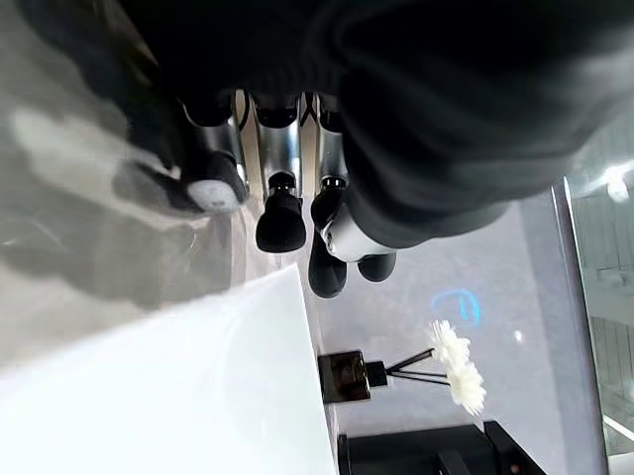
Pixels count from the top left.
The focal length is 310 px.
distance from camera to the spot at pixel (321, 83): 2.5 in
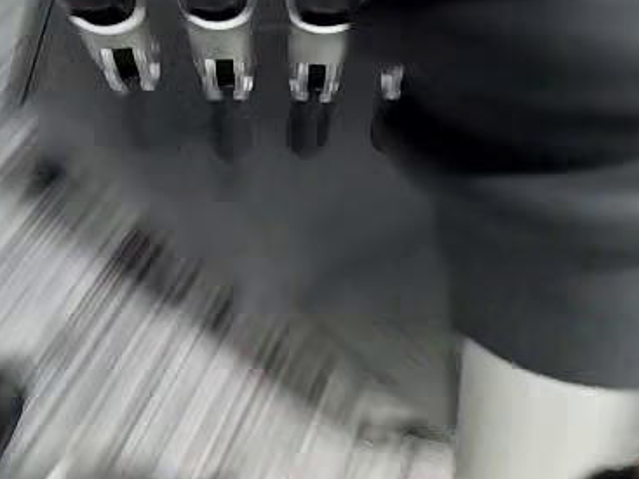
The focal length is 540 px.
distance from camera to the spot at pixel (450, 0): 2.7 in
